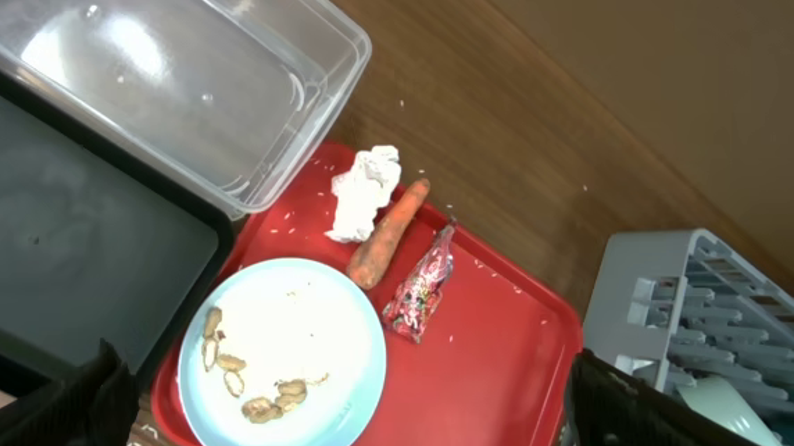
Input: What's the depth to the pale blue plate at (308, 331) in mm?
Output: Maybe 419 mm.
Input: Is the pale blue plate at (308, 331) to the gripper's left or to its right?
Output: Left!
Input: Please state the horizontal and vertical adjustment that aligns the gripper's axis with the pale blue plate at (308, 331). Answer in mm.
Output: The gripper should go 39 mm left and 206 mm down.
